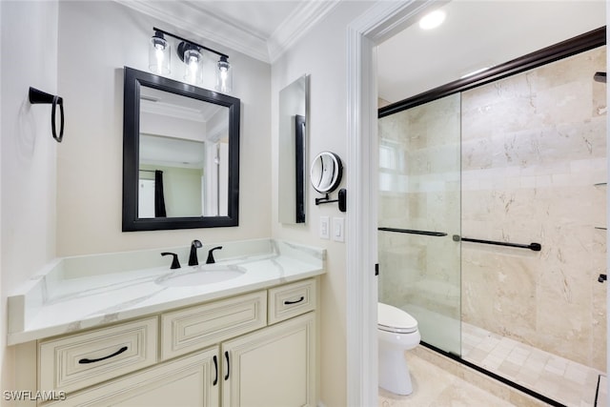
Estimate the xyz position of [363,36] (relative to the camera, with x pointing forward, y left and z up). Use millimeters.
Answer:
(1232, -283, 806)

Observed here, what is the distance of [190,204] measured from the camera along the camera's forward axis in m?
1.56

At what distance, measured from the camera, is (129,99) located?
135 cm

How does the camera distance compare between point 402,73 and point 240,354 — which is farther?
point 402,73

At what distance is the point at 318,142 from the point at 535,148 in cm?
191

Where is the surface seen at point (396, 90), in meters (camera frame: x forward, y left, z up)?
(2.48, -0.88, 1.10)

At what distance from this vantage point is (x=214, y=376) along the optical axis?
1.10 m

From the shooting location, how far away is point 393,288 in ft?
8.43

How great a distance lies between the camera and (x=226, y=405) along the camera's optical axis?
3.66ft

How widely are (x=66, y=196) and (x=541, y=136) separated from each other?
3.20 m

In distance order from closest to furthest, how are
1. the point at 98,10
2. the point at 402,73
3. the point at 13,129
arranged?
the point at 13,129 < the point at 98,10 < the point at 402,73

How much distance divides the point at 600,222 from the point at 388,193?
149cm

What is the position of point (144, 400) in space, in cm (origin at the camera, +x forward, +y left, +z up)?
(95, 60, -73)

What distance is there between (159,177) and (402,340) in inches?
69.6

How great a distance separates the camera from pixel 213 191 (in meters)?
1.64

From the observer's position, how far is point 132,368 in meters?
0.91

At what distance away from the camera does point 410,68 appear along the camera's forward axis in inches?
81.7

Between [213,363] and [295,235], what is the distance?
814mm

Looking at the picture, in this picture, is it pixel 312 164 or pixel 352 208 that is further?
pixel 312 164

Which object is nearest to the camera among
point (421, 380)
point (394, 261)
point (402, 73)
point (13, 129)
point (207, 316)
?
point (13, 129)

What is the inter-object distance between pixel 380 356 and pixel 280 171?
1428 millimetres

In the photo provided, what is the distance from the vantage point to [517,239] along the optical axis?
2.19 m
